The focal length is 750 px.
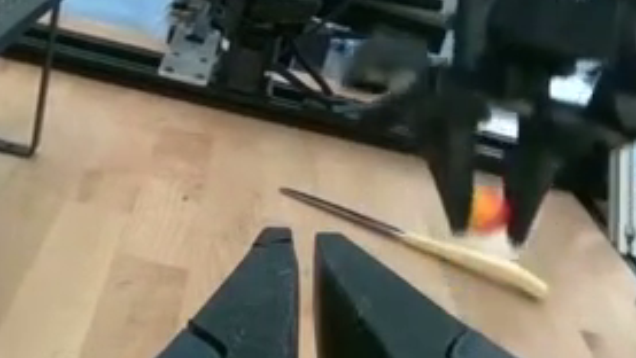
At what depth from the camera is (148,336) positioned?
0.413 m

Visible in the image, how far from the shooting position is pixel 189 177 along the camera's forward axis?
588mm

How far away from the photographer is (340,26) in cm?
112.2

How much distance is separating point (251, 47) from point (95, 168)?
9.50 inches

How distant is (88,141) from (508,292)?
347 mm

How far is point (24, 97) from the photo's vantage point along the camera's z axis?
62.8 centimetres

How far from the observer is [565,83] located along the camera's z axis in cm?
45.2

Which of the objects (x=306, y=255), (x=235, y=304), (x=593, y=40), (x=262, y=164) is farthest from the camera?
(x=262, y=164)

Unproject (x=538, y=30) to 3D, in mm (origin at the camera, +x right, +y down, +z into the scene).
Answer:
(117, -80, 409)

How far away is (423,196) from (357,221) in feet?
0.337

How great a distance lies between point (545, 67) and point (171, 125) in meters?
0.355

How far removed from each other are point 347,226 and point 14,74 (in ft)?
1.122

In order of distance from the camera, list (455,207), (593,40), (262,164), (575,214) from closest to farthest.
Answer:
(593,40) < (455,207) < (262,164) < (575,214)

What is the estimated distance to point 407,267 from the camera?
0.567m

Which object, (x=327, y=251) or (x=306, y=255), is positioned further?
(x=306, y=255)

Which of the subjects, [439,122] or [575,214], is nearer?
[439,122]

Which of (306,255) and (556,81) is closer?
(556,81)

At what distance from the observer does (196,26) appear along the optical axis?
0.839 meters

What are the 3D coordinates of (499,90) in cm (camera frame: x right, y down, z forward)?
(10.1, -5.1, 43.2)

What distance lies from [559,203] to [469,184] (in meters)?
0.367

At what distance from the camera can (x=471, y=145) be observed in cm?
42.8

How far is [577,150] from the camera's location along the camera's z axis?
44.4cm

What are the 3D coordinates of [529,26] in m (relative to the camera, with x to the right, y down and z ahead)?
(0.113, -0.083, 0.412)
